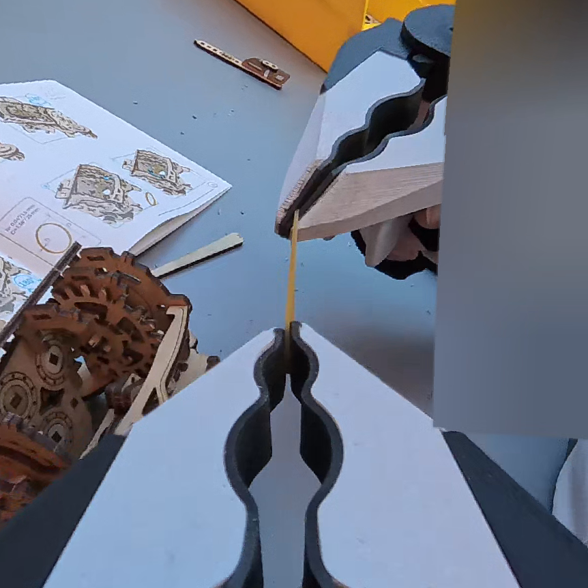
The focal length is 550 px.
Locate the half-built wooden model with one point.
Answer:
(56,377)

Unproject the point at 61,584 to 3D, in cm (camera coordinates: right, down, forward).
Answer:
(-3.0, 3.8, 6.5)

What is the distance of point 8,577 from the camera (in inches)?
2.61

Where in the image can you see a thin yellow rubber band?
(291, 275)

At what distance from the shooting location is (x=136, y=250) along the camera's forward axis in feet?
0.975

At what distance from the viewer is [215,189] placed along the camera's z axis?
0.371 meters

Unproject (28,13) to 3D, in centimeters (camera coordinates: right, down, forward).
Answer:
(-19.9, -20.2, 45.1)

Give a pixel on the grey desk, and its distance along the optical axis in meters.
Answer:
(35, 9), 0.462 meters

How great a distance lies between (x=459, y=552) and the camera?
2.74 inches

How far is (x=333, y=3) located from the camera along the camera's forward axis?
1.805 ft

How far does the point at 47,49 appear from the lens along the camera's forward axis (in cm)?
42.6

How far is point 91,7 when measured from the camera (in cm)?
49.9

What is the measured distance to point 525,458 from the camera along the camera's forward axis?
0.294 m
